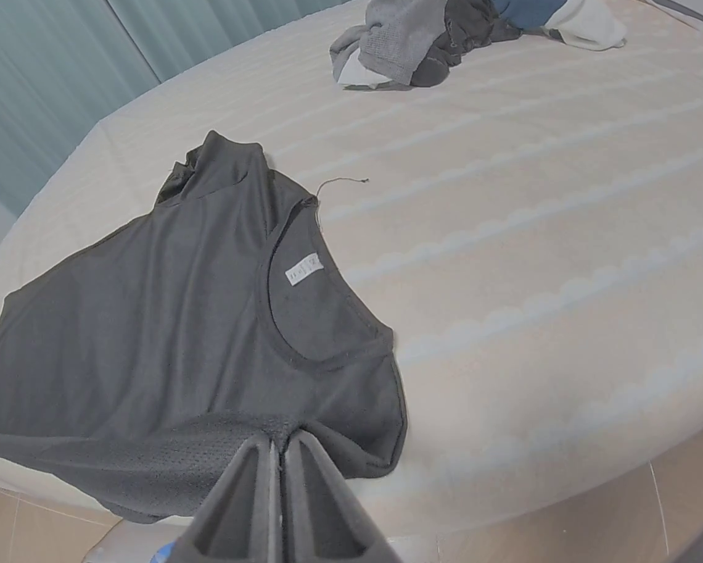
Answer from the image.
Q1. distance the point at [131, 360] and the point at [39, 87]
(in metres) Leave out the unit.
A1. 2.03

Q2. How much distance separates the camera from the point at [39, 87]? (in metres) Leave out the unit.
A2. 1.03

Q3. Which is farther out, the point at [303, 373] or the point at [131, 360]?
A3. point at [131, 360]

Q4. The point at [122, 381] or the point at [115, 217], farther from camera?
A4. point at [115, 217]

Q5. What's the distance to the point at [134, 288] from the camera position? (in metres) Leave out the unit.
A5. 0.31

